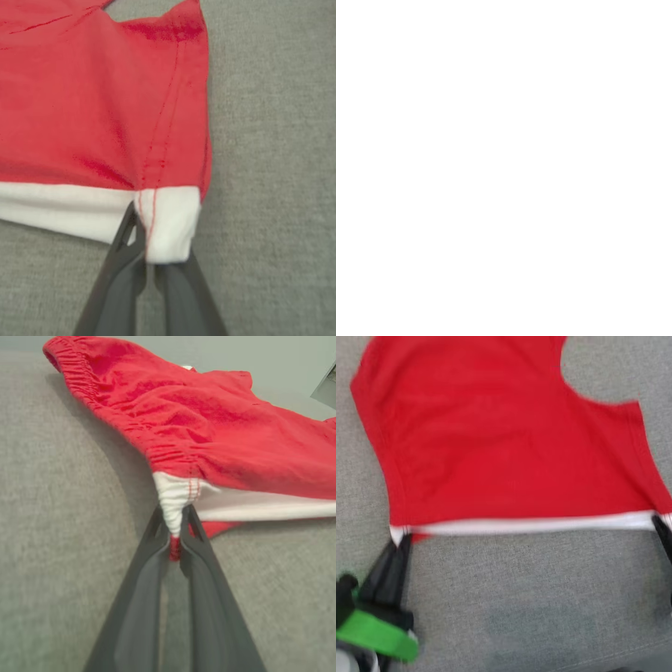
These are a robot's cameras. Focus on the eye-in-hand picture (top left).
1. Work out how far the point at [122, 92] is from the point at [330, 54].
(A) 104 mm (B) 186 mm
(A) 104 mm
2. is the point at [239, 200] further away than 280 mm from cam
(A) Yes (B) No
(B) No
3. What's the depth of the point at [330, 54] in this frame?
(A) 154 mm (B) 227 mm
(A) 154 mm
4. I'm wondering how far the point at [222, 97] is from the point at [24, 229].
(A) 313 mm (B) 111 mm (C) 66 mm (D) 186 mm
(B) 111 mm
5. Give the depth of the point at [313, 312] relative to the camera.
(A) 152 mm (B) 253 mm (C) 92 mm (D) 420 mm
(C) 92 mm
6. Taking 70 mm as the threshold, is the point at [122, 92] beyond it from the camera?
(A) Yes (B) No
(A) Yes
